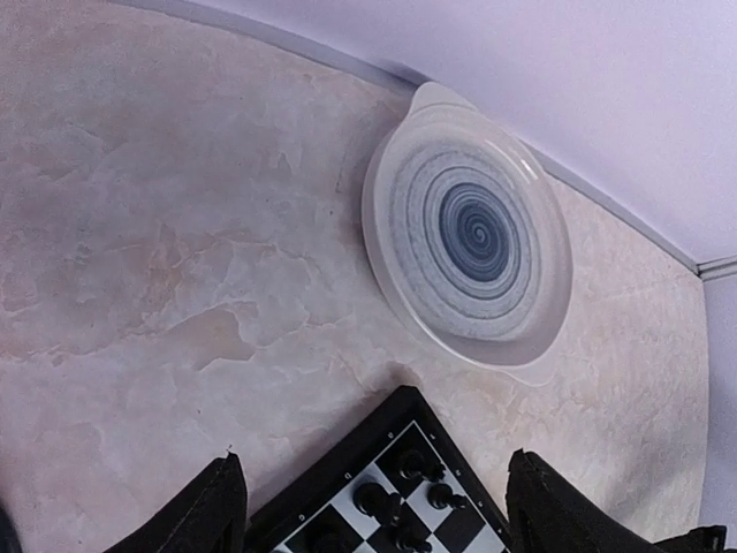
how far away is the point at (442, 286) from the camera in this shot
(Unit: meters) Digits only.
0.250
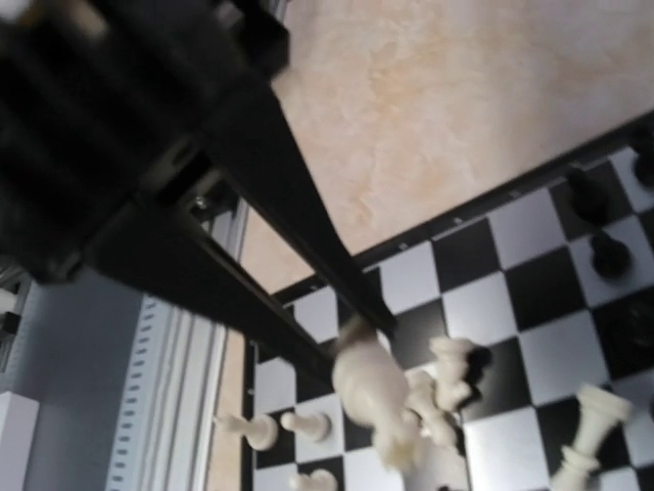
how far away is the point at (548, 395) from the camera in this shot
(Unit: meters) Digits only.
0.191
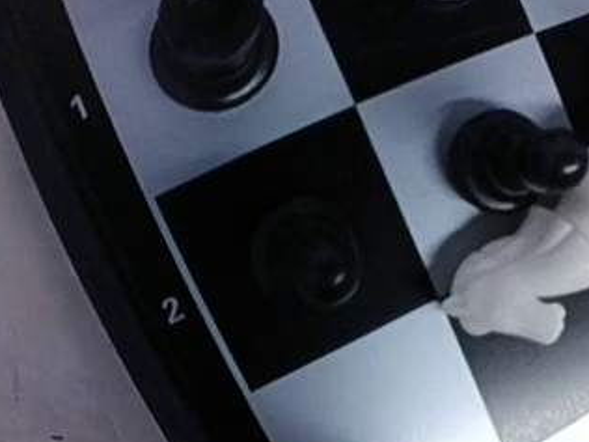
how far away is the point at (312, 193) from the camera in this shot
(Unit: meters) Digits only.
0.095
